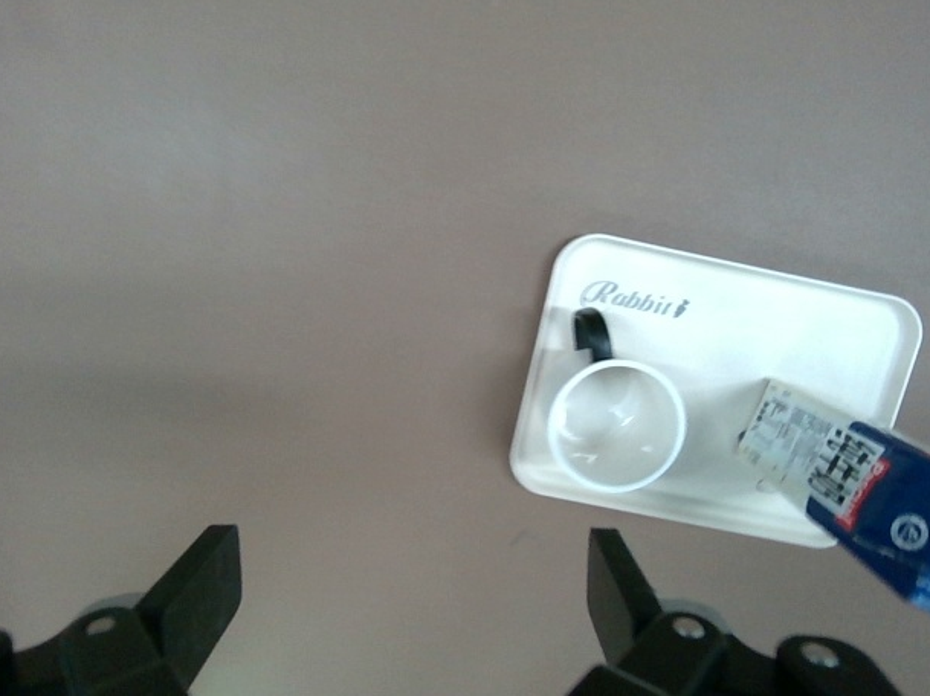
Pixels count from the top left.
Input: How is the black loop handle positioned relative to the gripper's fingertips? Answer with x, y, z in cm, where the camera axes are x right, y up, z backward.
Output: (10.9, 7.2, -25.5)
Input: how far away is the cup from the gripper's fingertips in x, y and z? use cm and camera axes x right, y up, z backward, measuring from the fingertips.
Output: (15.1, -0.9, -33.3)
